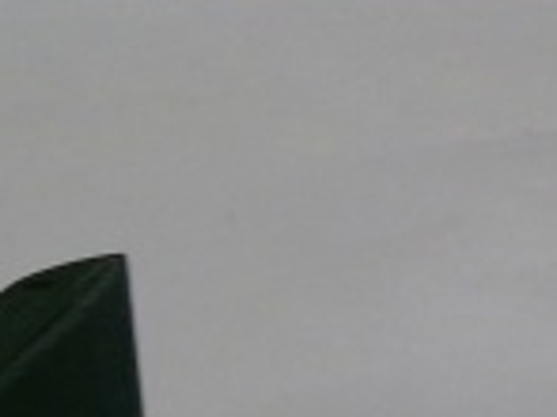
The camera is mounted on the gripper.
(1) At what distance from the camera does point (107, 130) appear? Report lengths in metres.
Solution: 0.303 m
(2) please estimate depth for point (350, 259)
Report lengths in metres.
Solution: 0.265 m
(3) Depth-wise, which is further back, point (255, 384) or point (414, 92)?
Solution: Point (414, 92)
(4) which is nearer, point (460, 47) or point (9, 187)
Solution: Point (9, 187)
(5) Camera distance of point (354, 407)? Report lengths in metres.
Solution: 0.225 m
